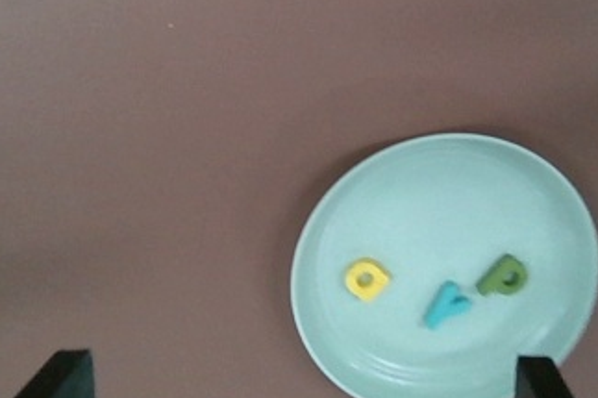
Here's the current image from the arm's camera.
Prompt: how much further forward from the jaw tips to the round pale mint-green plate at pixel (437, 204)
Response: 293 mm

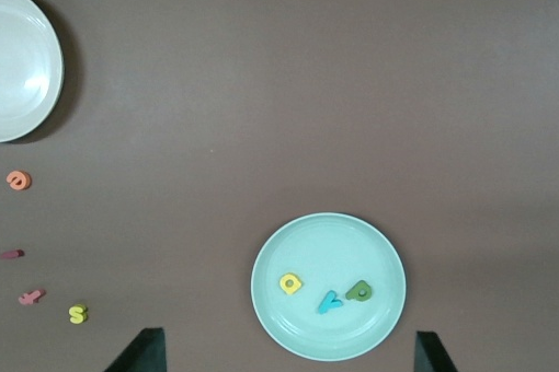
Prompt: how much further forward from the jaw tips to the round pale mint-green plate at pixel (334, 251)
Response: 385 mm

